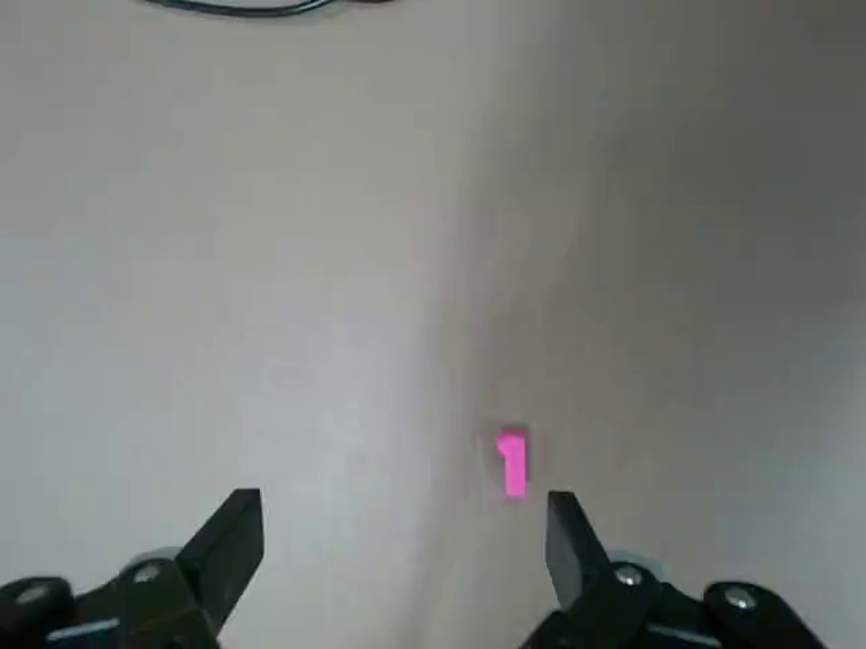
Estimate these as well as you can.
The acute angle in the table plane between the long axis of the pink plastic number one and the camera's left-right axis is 89 deg.
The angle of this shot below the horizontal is 82 deg.
